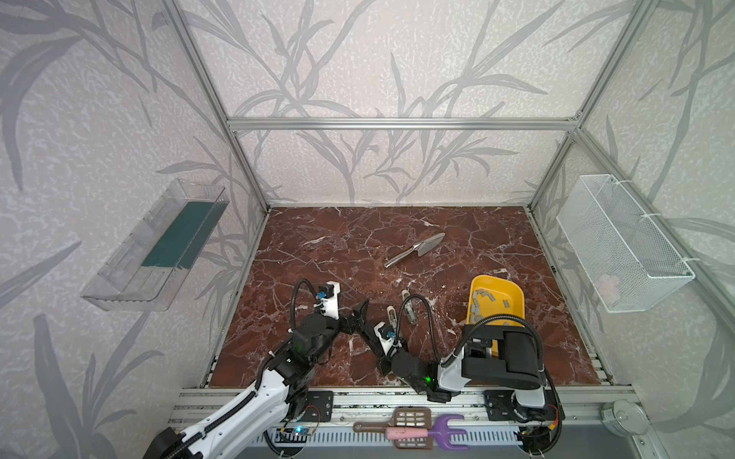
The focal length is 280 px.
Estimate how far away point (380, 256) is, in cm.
107.3
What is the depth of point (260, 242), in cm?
111.4
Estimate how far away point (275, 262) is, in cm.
105.7
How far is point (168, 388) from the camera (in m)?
0.74
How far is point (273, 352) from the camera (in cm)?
64.6
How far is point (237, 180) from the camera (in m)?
1.07
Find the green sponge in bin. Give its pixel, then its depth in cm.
(180, 247), 62.6 cm
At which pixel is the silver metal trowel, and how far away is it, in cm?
(422, 247), 108.1 cm
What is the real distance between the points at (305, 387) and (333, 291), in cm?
23.0
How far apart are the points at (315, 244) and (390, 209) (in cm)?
35.5
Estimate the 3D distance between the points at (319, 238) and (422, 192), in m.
0.48
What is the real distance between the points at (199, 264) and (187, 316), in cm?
15.3
